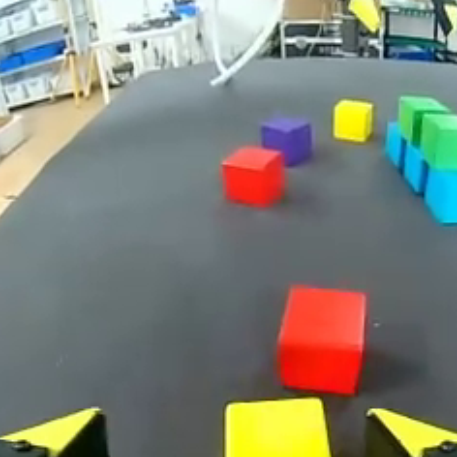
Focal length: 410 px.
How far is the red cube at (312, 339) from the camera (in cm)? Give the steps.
Real size ≈ 3.0 cm
Edges: (280, 336), (365, 345)
Size in the image = sqrt((365 - 280)^2 + (345 - 336)^2) = 85 px
Distance from the camera = focal length * real size / size in the image = 410 * 3.0 / 85 = 14.5 cm
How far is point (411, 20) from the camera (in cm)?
352.8
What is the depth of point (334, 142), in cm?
35.8
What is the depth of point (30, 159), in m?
2.57
